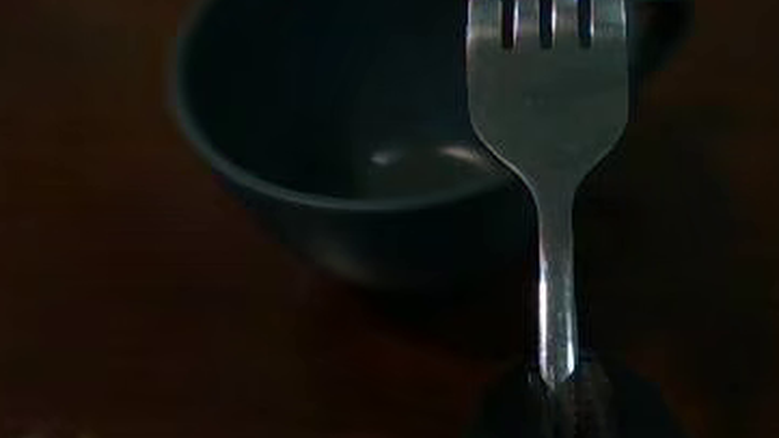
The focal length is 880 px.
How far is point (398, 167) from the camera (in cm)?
25.4
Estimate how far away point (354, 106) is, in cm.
25.0
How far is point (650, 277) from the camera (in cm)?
24.1
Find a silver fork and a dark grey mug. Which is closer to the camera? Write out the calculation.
Silver fork: at (547, 104), depth: about 13.0 cm
Dark grey mug: at (363, 128), depth: about 25.2 cm
Depths: 13.0 < 25.2
Closer to the camera: silver fork
